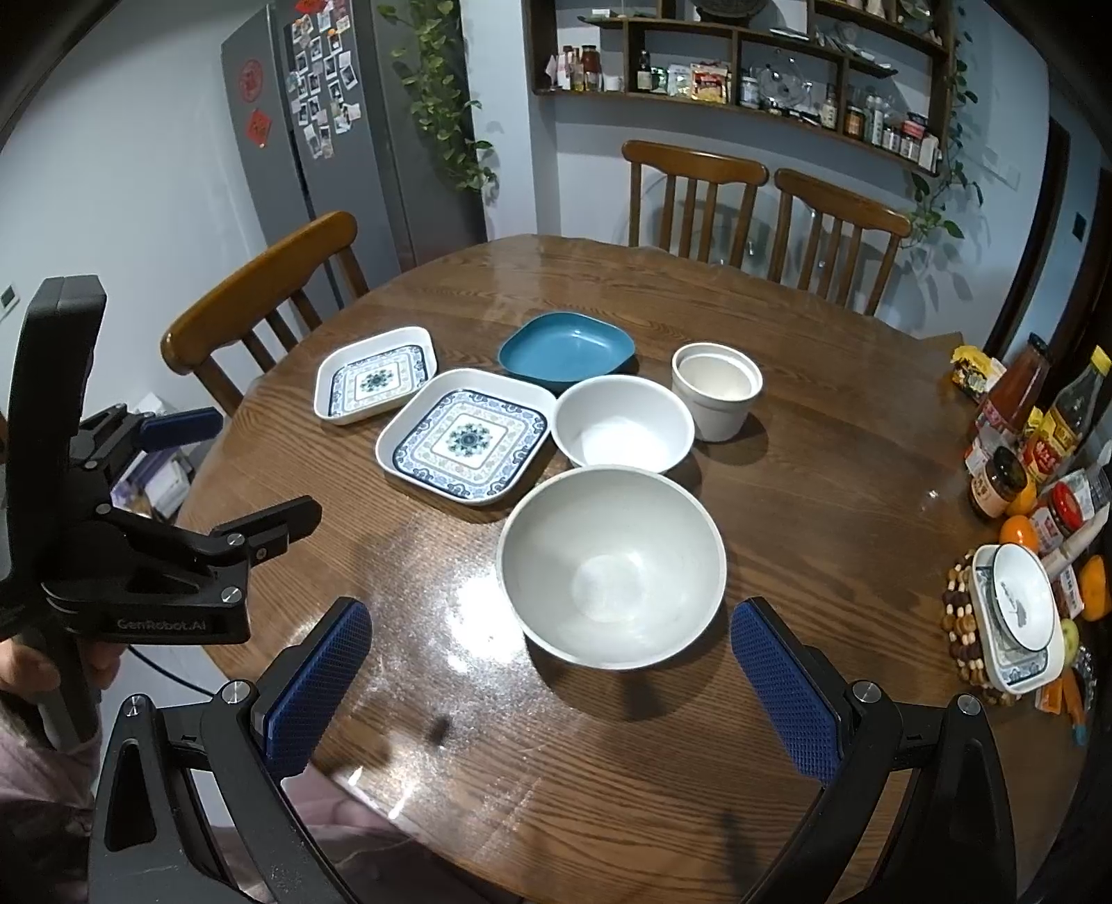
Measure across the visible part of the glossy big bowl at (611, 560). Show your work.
Actual size ≈ 14.0 cm
Opposite edges: (496, 567), (725, 567)
Size in pixels = 725 - 496 = 229 px
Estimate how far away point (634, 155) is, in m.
0.995
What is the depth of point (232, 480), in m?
0.381
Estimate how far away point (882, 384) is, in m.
0.435
